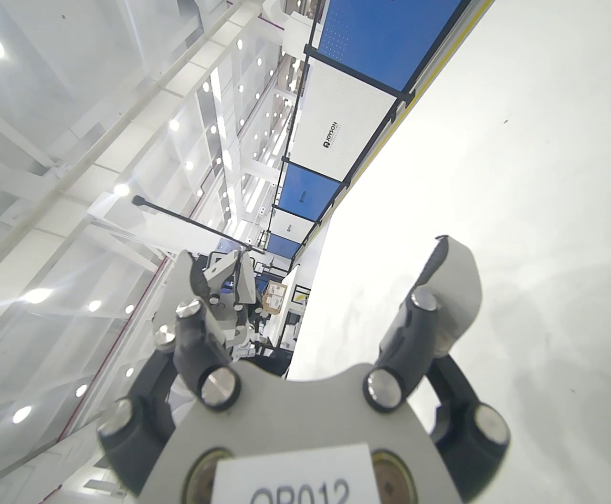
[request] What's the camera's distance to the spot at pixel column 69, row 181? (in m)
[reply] 3.12 m
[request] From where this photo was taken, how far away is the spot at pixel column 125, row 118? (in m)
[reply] 3.58 m
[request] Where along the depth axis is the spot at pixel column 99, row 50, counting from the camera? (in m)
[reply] 3.04 m
